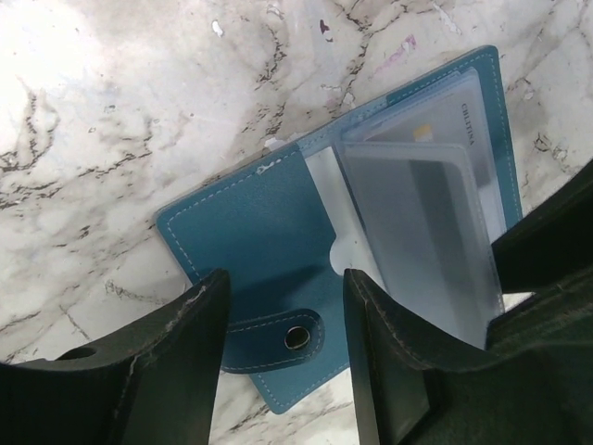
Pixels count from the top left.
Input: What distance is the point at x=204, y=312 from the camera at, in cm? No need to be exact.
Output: Approx. 11 cm.
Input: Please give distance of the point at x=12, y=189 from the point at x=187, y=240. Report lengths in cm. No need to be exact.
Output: Approx. 5 cm.
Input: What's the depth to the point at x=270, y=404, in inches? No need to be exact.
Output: Approx. 7 in.
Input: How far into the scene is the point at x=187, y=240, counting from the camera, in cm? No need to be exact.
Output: Approx. 15 cm.
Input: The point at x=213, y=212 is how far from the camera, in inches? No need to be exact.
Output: Approx. 6 in.
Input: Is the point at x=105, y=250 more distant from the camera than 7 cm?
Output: Yes.
